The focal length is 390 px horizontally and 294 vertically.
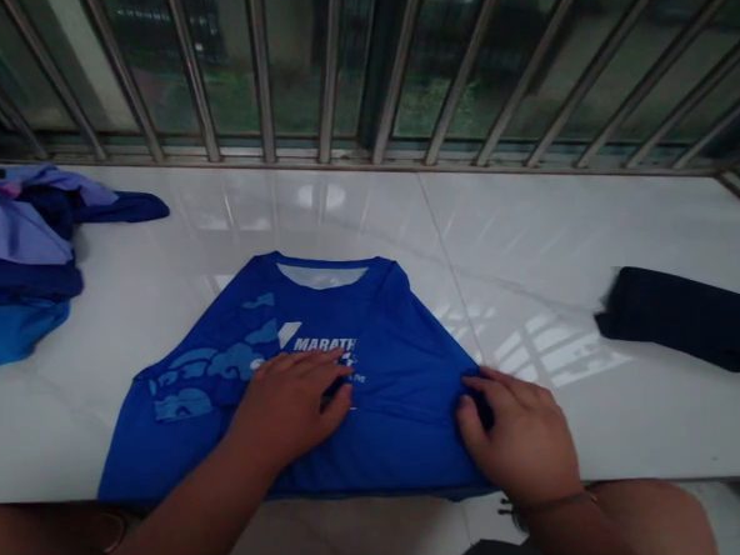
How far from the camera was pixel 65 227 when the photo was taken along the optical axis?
20.64 inches

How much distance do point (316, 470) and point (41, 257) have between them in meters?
0.435

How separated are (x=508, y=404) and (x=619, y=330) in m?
0.237

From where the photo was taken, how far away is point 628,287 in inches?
22.78

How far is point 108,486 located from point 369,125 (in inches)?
32.47

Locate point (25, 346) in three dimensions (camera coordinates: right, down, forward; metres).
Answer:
(-0.392, 0.105, 0.394)

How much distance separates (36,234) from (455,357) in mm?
537

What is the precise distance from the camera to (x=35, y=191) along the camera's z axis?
500 mm

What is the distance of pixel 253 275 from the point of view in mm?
530

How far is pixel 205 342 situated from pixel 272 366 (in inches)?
3.92

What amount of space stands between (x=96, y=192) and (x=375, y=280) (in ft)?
1.503

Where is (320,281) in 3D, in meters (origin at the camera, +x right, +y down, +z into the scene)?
(-0.072, 0.010, 0.545)

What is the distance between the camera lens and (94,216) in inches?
22.43

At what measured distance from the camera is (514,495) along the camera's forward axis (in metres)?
0.346

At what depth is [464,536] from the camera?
2.758ft

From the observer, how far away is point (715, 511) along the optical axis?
1.057 metres

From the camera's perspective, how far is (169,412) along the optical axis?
37.2 cm

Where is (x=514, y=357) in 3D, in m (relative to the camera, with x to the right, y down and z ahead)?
(0.459, 0.353, 1.282)
